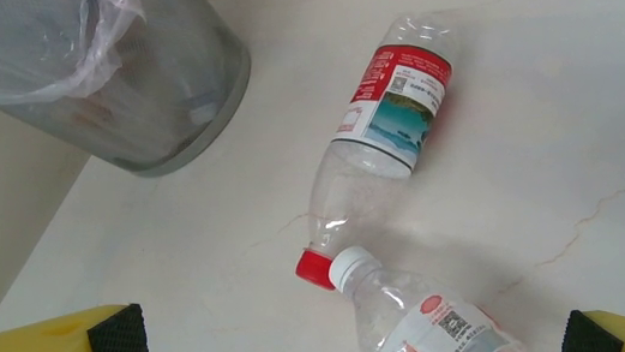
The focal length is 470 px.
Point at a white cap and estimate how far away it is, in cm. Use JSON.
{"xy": [354, 257], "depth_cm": 31.2}
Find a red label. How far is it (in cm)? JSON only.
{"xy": [389, 57], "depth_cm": 36.9}
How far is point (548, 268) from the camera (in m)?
0.288
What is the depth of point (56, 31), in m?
0.369
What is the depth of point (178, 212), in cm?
49.7
